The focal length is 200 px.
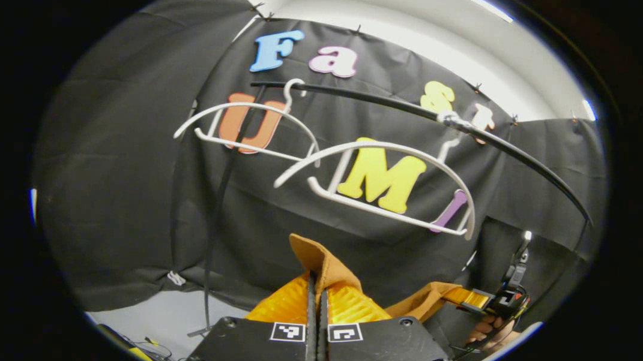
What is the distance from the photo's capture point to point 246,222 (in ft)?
2.605

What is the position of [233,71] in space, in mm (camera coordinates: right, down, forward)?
(-429, -618, 733)

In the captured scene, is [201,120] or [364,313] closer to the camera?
[364,313]

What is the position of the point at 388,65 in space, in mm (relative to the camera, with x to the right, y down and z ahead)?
(328, -644, 740)

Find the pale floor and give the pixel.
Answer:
[159,323]

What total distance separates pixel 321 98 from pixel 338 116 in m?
0.121

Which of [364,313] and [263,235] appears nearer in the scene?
[364,313]

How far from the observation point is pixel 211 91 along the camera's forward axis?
726mm

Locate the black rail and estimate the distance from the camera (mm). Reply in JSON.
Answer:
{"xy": [392, 102], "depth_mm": 253}

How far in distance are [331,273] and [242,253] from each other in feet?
3.001

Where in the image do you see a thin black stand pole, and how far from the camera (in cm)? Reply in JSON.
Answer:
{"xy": [217, 209], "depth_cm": 45.7}

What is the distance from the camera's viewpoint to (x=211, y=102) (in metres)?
0.737

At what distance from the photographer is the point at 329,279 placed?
107 millimetres

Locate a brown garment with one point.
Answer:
(321, 255)

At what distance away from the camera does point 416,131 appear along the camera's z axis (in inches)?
28.98

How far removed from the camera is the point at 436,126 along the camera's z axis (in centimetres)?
72.5

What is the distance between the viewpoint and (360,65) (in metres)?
0.749

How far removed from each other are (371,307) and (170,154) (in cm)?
97.3

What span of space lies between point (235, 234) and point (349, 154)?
826 mm

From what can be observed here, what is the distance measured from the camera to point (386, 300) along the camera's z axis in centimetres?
81.7

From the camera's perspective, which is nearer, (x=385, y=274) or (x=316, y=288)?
(x=316, y=288)
